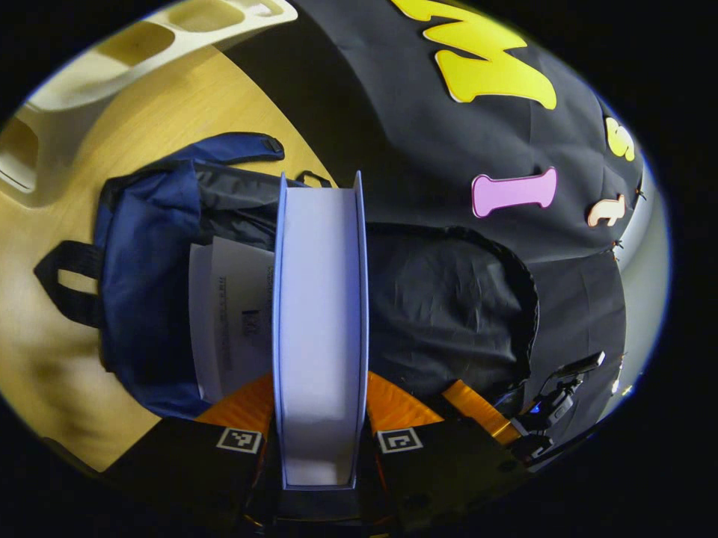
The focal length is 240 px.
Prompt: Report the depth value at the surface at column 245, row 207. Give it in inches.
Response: That's 7.6in.

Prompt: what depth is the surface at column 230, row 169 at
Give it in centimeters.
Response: 17.8cm or so.

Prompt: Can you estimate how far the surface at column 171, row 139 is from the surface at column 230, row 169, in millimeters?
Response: I get 99mm.

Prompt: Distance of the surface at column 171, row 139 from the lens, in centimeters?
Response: Close to 15.5cm.

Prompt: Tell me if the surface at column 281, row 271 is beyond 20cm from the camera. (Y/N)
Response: N

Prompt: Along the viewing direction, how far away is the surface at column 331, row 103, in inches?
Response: It's roughly 13.1in from the lens.

